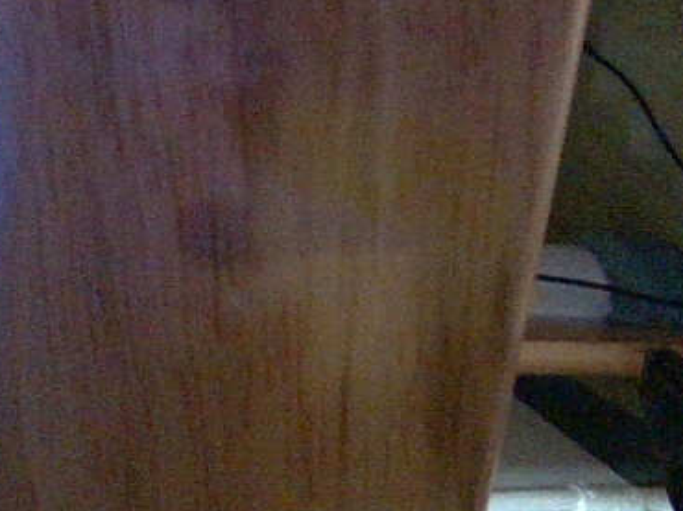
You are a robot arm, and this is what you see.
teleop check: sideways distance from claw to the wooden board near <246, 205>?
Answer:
12 mm to the left
